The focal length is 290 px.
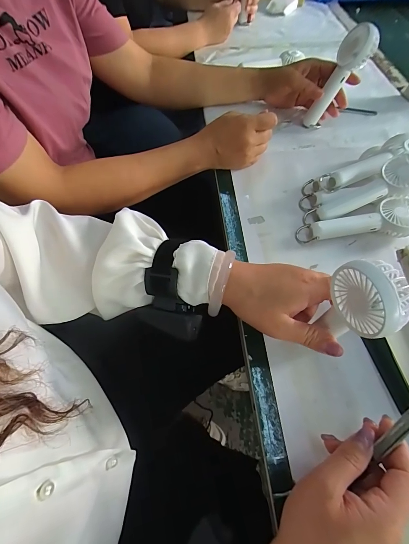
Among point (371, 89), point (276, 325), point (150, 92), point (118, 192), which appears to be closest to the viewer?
point (276, 325)

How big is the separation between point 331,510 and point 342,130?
556 millimetres

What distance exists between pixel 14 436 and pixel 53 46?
0.470m

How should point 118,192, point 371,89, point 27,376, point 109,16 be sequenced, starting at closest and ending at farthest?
point 27,376 < point 118,192 < point 109,16 < point 371,89

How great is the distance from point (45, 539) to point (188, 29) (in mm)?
858

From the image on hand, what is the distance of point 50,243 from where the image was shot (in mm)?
281

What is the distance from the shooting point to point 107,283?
281 mm

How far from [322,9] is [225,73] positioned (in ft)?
1.824

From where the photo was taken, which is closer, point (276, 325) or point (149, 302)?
point (276, 325)

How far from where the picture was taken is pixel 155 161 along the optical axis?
41.0 centimetres

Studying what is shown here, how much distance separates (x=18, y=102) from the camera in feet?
1.042

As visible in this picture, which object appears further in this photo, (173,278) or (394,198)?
(394,198)

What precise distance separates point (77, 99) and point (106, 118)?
362 millimetres

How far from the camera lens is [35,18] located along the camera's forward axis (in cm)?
37.4

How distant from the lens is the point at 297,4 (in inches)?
31.72

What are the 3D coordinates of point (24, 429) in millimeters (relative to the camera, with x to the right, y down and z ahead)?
(-113, 99, 180)

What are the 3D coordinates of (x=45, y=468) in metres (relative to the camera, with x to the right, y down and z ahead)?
(-0.108, 0.134, 0.194)

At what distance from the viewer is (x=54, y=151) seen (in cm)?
38.5

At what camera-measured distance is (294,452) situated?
269mm

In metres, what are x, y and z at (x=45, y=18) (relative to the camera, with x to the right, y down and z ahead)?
(-0.213, -0.342, 0.385)

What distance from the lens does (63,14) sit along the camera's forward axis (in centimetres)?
41.0

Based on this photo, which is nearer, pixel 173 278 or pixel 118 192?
pixel 173 278

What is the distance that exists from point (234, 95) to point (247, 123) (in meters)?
0.178
